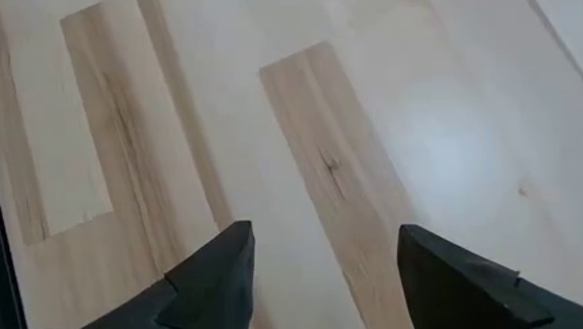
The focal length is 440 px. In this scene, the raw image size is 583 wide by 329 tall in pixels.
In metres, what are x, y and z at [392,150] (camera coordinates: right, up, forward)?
(0.045, 0.006, 0.195)

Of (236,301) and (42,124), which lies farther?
(42,124)

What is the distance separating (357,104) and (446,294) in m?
0.133

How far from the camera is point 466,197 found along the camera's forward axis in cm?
18.7

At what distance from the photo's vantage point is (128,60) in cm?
22.0

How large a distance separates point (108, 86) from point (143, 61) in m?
0.022

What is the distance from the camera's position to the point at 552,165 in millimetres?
186

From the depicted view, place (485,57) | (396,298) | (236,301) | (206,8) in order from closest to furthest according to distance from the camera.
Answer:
(236,301) < (396,298) < (485,57) < (206,8)

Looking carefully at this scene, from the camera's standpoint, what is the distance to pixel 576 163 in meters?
0.185

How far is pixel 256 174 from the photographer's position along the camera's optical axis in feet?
0.654

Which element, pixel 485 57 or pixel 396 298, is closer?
pixel 396 298

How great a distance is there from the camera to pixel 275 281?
18.7cm

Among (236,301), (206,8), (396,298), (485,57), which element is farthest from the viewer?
(206,8)

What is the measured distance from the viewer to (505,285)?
7.2cm

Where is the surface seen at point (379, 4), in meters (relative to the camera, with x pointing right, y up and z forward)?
(0.042, 0.077, 0.212)

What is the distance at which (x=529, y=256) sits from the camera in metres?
0.179

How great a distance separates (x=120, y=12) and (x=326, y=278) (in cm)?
17.0

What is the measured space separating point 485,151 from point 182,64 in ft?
0.483

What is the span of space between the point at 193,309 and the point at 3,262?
18.5 cm

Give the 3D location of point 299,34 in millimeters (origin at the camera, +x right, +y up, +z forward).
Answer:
(4, 63, 213)

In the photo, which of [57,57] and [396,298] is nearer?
[396,298]

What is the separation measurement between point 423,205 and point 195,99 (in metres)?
0.116

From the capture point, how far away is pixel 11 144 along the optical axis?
0.216 metres
